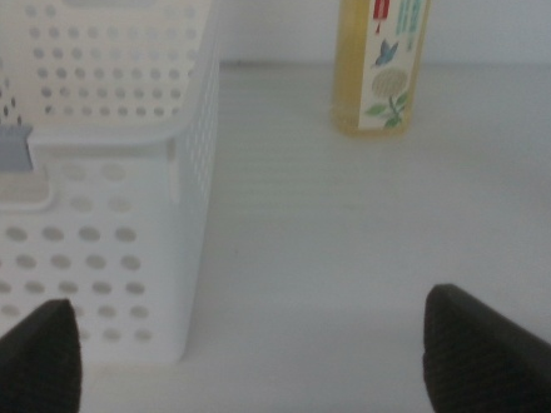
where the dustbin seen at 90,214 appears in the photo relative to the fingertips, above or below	Above
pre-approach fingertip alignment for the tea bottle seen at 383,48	Right: 10.7 cm, up: 1.6 cm
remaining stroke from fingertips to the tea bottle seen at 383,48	34.4 cm
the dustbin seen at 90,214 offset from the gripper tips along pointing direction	9.9 cm
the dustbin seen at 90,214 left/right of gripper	Left
